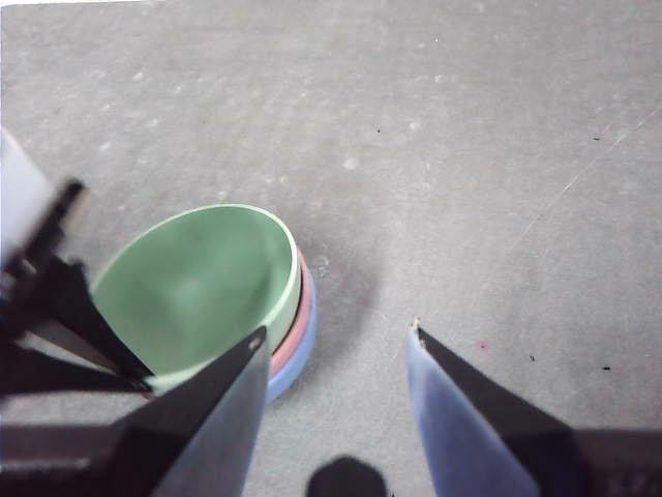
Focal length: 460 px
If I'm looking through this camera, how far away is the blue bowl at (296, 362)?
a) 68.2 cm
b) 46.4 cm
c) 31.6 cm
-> c
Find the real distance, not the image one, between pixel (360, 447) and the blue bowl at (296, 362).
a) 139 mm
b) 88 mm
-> b
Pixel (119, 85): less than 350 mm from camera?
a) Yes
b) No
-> b
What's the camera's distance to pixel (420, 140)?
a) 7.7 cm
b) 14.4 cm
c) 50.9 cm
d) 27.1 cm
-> c
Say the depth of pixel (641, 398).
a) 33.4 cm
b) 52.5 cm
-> a
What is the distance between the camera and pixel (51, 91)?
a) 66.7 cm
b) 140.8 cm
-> a
